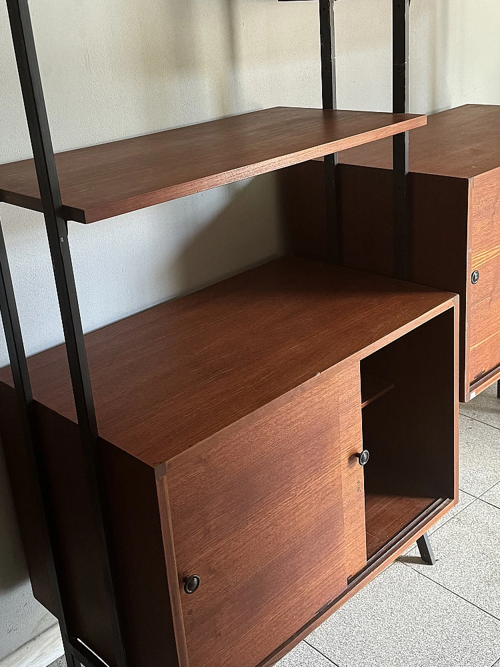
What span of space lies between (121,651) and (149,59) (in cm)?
108

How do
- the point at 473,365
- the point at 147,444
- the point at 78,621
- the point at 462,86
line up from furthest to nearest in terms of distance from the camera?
the point at 462,86, the point at 473,365, the point at 78,621, the point at 147,444

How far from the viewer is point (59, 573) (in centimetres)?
150

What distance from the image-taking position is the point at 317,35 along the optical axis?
1855mm

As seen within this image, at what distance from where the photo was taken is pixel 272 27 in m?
1.75

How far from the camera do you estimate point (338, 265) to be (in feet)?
6.12

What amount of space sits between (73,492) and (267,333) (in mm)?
448

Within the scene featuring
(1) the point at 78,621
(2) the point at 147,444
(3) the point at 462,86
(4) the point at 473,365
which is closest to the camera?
(2) the point at 147,444

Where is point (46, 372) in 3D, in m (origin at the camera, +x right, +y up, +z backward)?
(-0.37, -0.07, -1.46)

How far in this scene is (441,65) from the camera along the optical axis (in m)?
2.21

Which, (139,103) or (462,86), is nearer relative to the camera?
(139,103)

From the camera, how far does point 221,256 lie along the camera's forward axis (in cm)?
182

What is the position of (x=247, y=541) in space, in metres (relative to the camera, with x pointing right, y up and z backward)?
(0.00, -0.33, -1.32)

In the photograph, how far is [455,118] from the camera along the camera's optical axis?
2.17 metres

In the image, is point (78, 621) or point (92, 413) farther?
point (78, 621)

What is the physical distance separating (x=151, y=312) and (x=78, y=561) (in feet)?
1.66

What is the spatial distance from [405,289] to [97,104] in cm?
73

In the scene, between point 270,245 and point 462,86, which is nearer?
point 270,245

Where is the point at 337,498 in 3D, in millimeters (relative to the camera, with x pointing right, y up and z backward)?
(159, -297, -1484)

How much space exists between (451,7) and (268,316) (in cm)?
118

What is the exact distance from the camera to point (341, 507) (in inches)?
59.0

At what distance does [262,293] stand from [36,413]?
1.87ft

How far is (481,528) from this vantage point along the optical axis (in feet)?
6.77
